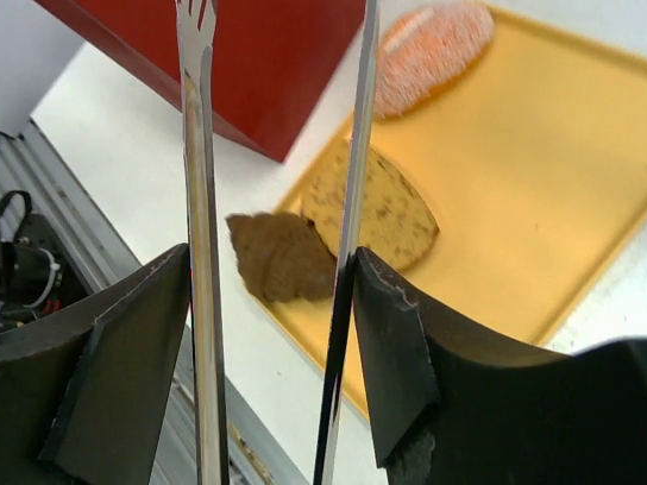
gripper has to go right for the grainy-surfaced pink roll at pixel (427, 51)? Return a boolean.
True
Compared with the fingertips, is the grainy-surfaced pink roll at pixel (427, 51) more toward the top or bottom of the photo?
Top.
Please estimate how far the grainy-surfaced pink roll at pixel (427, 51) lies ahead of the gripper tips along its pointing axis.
Approximately 8.9 inches.
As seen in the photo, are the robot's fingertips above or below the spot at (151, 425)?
Above.
